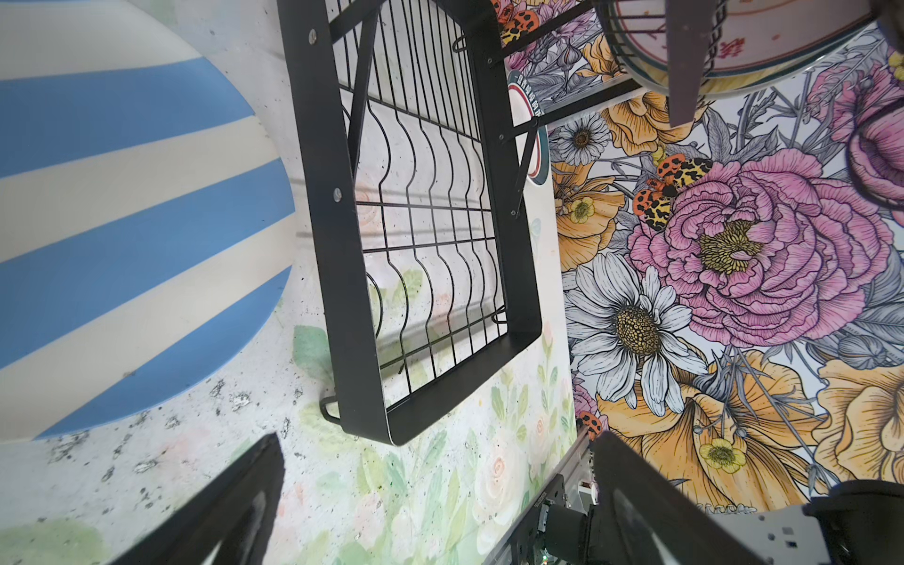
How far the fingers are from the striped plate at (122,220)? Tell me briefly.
It measures 7.5 in.
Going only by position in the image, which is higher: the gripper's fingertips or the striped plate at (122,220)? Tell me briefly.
The striped plate at (122,220) is higher in the image.
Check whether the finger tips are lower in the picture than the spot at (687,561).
No.
